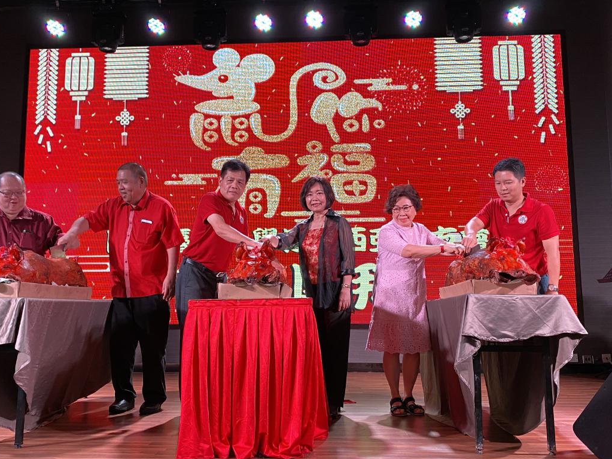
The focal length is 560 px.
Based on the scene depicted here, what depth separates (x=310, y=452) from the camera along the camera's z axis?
269 centimetres

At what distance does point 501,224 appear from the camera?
359 cm

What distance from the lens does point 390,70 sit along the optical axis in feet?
20.7

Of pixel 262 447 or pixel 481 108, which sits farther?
pixel 481 108

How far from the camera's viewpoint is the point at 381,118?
6.21m

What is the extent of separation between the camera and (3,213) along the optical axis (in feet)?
11.8

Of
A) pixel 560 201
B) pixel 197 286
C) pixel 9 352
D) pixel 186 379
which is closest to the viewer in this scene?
pixel 186 379

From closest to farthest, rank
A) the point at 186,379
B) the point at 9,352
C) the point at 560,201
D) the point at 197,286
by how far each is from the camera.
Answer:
the point at 186,379
the point at 9,352
the point at 197,286
the point at 560,201

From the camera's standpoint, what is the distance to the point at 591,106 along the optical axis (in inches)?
250

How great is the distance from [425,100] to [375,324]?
11.0ft

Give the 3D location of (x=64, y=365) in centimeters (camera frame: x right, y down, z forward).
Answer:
(-141, 79, 323)

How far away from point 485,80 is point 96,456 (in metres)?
5.39

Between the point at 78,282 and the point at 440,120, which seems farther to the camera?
the point at 440,120

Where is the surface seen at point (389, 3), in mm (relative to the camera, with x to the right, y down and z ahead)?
(965, -2612, 6546)

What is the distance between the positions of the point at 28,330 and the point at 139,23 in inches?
191

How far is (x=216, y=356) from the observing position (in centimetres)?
260

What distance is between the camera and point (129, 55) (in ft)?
21.1

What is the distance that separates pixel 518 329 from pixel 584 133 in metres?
4.42

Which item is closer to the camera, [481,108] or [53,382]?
[53,382]

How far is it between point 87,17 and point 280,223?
3.44 m

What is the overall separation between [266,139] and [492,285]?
3.88 m

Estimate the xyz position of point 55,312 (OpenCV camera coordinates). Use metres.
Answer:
(-1.37, 0.46, 3.03)

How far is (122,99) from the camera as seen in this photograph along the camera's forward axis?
20.7 feet
